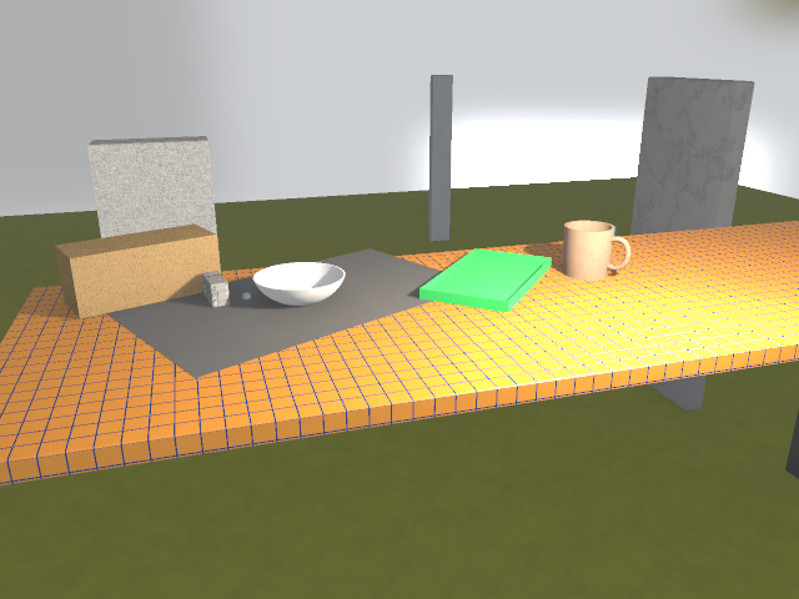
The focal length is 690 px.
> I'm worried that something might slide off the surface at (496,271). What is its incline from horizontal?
About 0°.
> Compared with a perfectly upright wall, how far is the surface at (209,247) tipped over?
About 0°.
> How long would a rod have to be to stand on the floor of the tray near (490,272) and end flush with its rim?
About 0.6 inches.
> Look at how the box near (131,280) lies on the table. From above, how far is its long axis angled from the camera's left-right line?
About 38°.
